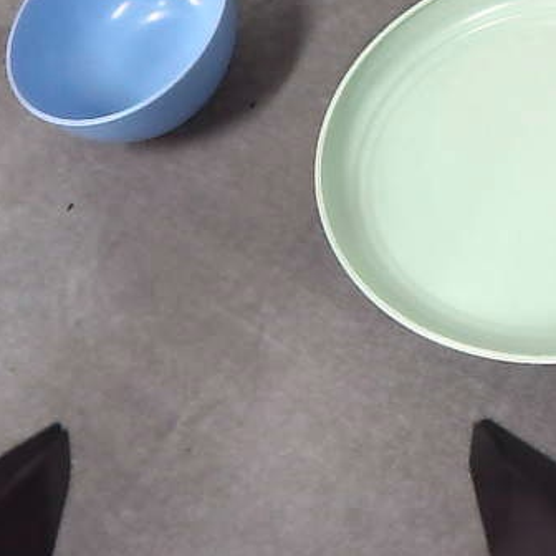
(1) To slide the blue bowl at (121, 33) to the horizontal centre of the photo, which way should it move, left or right?
Solution: Right.
(2) If a hand at the photo's centre retreats from the blue bowl at (121, 33), does it go left or right?
Solution: Right.
(3) Is the green plate at (551, 154) less or more of a hazard to an arm working on the right side of the view than to one on the left?
Solution: More.
